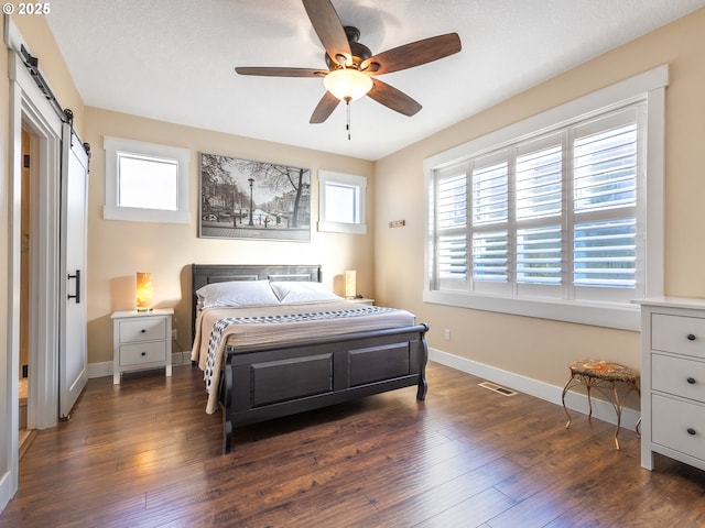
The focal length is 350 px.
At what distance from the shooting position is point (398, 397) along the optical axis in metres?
3.07

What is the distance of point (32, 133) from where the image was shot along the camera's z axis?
234cm

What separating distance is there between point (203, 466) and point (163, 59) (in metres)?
2.96

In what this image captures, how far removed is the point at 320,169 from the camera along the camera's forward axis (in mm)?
4895

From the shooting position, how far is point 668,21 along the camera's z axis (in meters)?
2.30

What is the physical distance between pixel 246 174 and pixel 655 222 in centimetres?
405

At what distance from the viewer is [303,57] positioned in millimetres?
2695

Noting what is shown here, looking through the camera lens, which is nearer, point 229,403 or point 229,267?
point 229,403

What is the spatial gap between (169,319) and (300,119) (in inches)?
101

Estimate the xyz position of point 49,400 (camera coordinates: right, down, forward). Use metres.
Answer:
(-2.12, 0.96, 2.42)

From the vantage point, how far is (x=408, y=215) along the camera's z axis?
467 centimetres

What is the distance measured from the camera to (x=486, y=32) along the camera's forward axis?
2.40 metres

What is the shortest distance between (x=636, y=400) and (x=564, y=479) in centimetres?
103

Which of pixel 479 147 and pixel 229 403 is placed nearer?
pixel 229 403

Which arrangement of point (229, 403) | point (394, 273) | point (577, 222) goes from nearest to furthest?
point (229, 403) → point (577, 222) → point (394, 273)

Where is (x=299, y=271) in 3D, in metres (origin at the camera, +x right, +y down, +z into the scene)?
(-0.72, 0.10, 4.66)

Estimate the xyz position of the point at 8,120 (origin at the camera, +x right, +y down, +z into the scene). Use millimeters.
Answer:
(-1721, -719, 1726)

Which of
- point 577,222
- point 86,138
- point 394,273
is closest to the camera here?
point 577,222

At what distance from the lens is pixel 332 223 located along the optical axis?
16.3 feet

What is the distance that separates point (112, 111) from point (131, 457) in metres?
3.44

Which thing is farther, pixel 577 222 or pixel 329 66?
pixel 577 222

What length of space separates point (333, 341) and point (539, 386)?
1937 mm

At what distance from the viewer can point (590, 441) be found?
2.30 m
